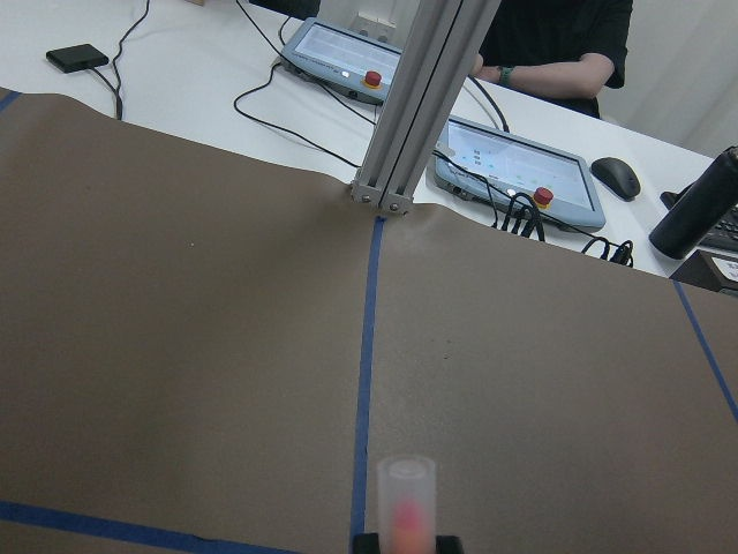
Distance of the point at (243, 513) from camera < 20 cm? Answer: no
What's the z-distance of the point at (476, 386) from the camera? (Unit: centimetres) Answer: 47 cm
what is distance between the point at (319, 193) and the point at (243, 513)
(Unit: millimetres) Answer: 348 mm
